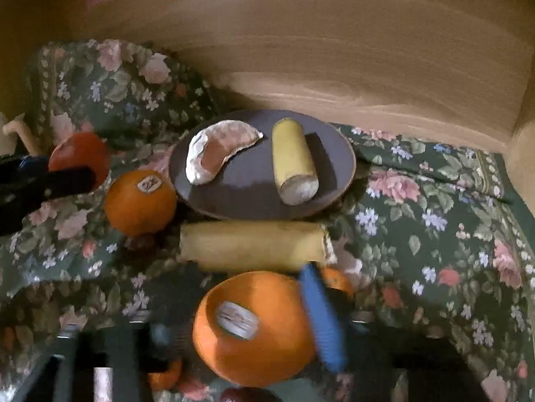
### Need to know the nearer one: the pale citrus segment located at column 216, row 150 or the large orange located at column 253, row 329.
The large orange is the nearer one.

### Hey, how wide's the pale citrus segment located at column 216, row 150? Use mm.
roughly 45 millimetres

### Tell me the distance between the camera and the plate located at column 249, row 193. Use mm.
The plate located at column 249, row 193 sits about 235 millimetres away.

